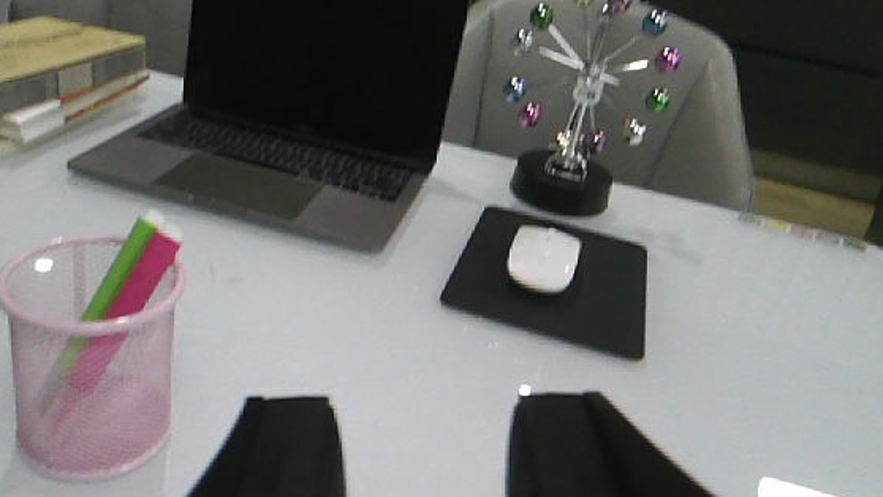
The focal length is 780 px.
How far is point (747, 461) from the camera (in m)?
0.509
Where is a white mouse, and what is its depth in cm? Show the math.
Position in the image: (543, 257)
Edge pixels: (510, 248), (574, 269)
Size in the image = sqrt((574 - 510)^2 + (269 - 248)^2) = 67 px
True size ≈ 5.7 cm
Distance = focal length * true size / size in the image = 780 * 5.7 / 67 = 66.4 cm
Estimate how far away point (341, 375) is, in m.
0.520
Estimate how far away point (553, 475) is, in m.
0.094
